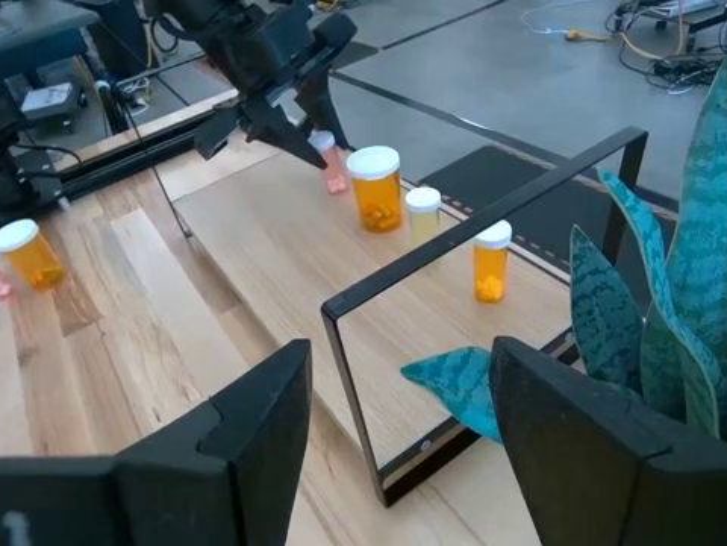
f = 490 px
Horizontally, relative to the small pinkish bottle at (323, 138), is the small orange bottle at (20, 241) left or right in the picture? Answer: Left.
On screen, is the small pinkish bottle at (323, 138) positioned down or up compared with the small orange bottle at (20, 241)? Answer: Up.
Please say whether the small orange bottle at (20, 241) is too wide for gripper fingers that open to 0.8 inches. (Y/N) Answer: Y.
